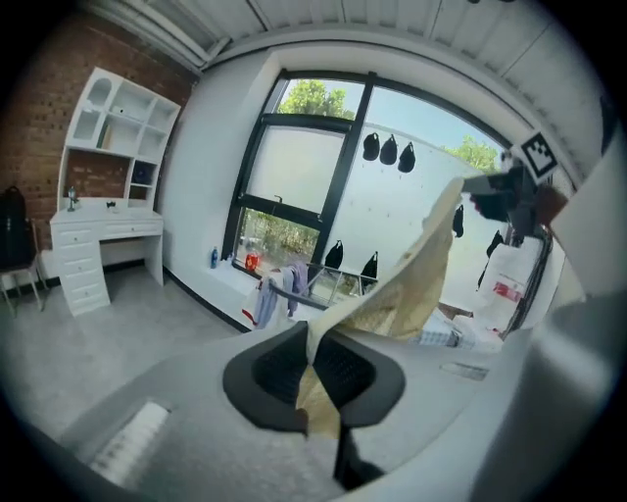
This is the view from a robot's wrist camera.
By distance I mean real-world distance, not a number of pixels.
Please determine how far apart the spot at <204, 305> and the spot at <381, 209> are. 182.4 cm
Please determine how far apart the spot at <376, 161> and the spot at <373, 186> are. 21.5 cm
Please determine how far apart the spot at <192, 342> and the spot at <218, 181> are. 131.2 cm
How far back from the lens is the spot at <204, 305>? 122.8 cm
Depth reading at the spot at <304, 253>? 128.6 cm
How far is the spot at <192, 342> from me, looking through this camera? 83.8 cm
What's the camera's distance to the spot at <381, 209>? 107.6 cm
